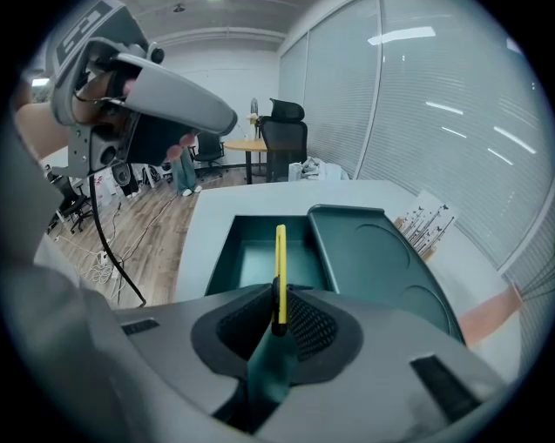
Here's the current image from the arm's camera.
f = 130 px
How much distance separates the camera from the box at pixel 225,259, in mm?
151 mm
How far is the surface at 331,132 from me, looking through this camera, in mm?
1068 mm
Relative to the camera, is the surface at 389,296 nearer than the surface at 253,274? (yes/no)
yes
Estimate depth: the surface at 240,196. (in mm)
358 mm
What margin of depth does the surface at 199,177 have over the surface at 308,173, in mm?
1429 mm
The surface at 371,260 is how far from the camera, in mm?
126 mm
